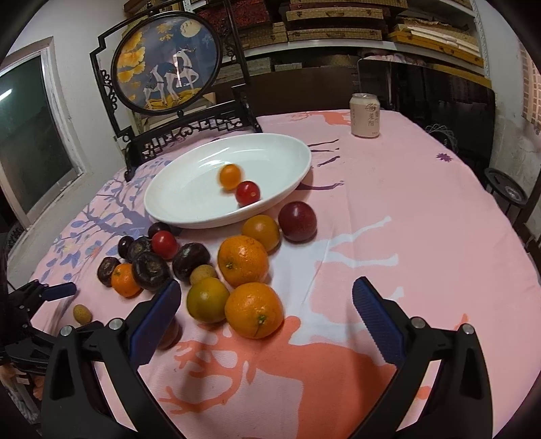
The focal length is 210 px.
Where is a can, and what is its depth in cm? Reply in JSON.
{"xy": [363, 105], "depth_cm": 32.8}
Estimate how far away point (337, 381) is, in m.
0.10
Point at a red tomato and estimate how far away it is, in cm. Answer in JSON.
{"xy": [247, 194], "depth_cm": 22.9}
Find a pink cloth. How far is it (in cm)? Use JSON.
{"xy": [406, 218], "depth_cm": 18.6}
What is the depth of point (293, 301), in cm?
15.2
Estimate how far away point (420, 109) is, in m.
1.46
